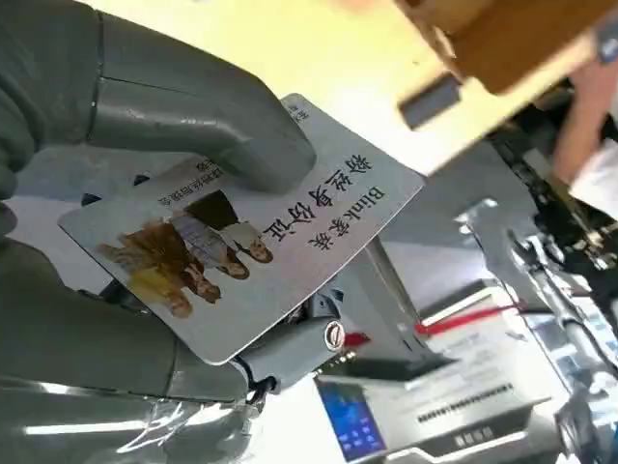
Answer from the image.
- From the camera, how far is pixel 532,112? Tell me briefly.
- Its depth is about 0.942 m.
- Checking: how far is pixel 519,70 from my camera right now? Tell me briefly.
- That's 0.272 m.
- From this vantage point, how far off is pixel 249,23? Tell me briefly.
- I'd say 0.318 m.
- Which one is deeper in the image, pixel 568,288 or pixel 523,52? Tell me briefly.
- The farther one is pixel 568,288.
